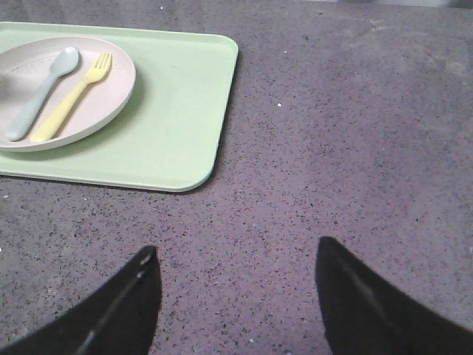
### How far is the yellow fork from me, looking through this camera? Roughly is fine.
about 47 cm

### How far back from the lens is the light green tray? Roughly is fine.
about 40 cm

